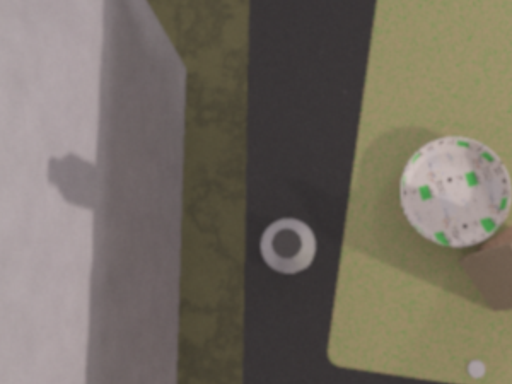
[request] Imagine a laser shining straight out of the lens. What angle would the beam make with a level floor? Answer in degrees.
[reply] 79
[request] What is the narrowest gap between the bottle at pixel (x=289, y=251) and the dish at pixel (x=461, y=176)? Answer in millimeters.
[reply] 120
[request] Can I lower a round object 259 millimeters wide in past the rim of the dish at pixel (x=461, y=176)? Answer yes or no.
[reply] no
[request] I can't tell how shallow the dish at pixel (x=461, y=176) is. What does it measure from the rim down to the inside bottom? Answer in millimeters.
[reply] 22
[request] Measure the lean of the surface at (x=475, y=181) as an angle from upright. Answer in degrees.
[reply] 90
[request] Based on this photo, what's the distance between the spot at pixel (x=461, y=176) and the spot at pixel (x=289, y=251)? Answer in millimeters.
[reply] 276
